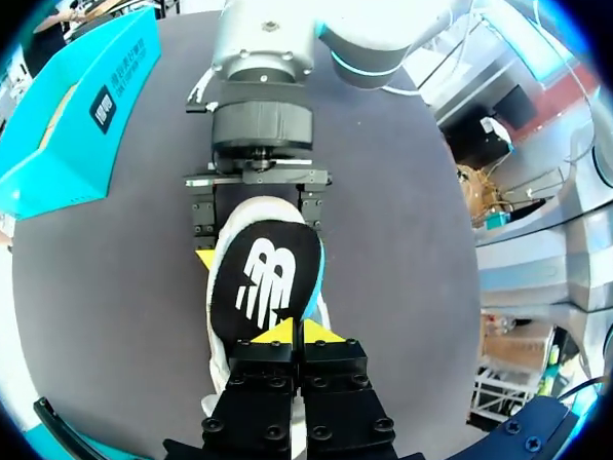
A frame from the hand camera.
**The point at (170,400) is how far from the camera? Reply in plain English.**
Depth: 0.166 m.

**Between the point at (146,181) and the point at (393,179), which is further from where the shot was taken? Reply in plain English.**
The point at (393,179) is more distant.

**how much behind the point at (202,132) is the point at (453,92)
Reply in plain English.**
The point at (453,92) is farther by 0.916 m.

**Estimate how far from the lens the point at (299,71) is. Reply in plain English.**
I'd estimate 0.156 m.

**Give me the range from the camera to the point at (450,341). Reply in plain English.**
I'd say 0.291 m.

